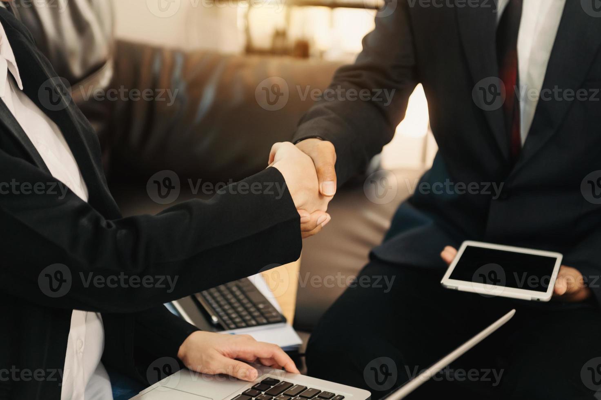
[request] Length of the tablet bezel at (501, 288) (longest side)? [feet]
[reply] Probably 0.6 ft.
